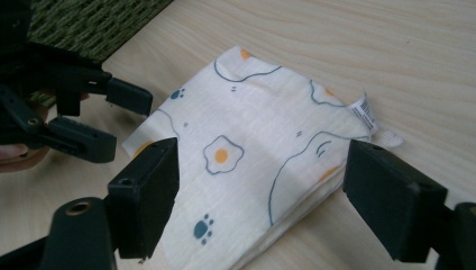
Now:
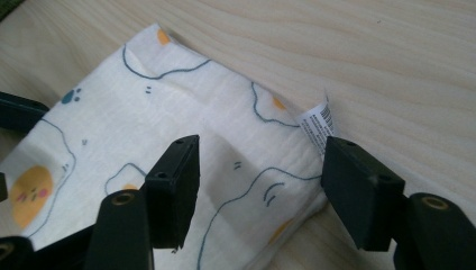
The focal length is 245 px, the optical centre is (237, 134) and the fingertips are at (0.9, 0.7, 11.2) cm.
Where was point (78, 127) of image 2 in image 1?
[181, 114]
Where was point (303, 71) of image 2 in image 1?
[347, 78]
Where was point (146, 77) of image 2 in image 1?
[232, 80]
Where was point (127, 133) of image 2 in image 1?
[219, 117]
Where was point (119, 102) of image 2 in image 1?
[211, 98]
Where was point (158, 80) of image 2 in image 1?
[242, 82]
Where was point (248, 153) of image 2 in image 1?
[306, 125]
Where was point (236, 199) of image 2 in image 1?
[297, 154]
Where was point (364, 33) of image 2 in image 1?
[395, 50]
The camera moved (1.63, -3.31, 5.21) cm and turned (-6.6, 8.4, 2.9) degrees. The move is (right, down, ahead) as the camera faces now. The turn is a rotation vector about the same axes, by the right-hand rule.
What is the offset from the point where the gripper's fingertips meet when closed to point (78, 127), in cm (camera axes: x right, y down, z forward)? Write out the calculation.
Same point in image 1: (181, 114)
Lens distortion: small
With the camera's turn undone = (181, 114) rotated by (6.6, -8.4, -2.9) degrees = (139, 88)
Shift in x = 139 − 78 = 61 px
Pixels from centre = 139 − 237 = -98 px
Depth = (focal length × move right − pixels from centre × move ahead) ÷ shift = (245 × 1.63 − (-98) × 5.21) ÷ 61 = (399.35 − (-510.58)) ÷ 61 = 909.93 ÷ 61 = 14.9 cm
Right of the camera = (x − centre x) × depth ÷ focal length = (78 − 237) × 14.9 ÷ 245 = -9.7 cm
Down from the camera = (y − centre y) × depth ÷ focal length = (127 − 134) × 14.9 ÷ 245 = -0.4 cm
Offset = (right, down, depth) − fingertips = (-9.7, -0.4, 14.9) − (0.9, 0.7, 11.2) = (-10.6, -1.1, 3.7) cm
Between the fingers? no
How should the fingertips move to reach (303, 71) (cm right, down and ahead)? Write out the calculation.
Same point in image 1: (347, 78)
Lens distortion: small
With the camera's turn undone = (347, 78) rotated by (6.6, -8.4, -2.9) degrees = (306, 47)
Shift in y = 47 − 71 = -24 px
Pixels from centre = 47 − 134 = -87 px
Depth = (focal length × move down − pixels from centre × move ahead) ÷ shift = (245 × (-3.31) − (-87) × 5.21) ÷ (-24) = (-810.95 − (-453.27)) ÷ (-24) = -357.68 ÷ (-24) = 14.9 cm
Right of the camera = (x − centre x) × depth ÷ focal length = (303 − 237) × 14.9 ÷ 245 = 4.0 cm
Down from the camera = (y − centre y) × depth ÷ focal length = (71 − 134) × 14.9 ÷ 245 = -3.8 cm
Offset = (right, down, depth) − fingertips = (4.0, -3.8, 14.9) − (0.9, 0.7, 11.2) = (3.1, -4.5, 3.7) cm
Between the fingers? no
